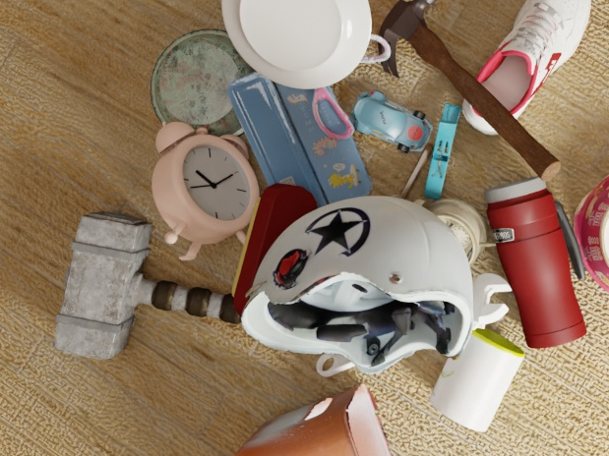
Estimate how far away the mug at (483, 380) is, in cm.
110.9
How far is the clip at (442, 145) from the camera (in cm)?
114.8
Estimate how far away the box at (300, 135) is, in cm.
115.5
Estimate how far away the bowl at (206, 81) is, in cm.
118.8
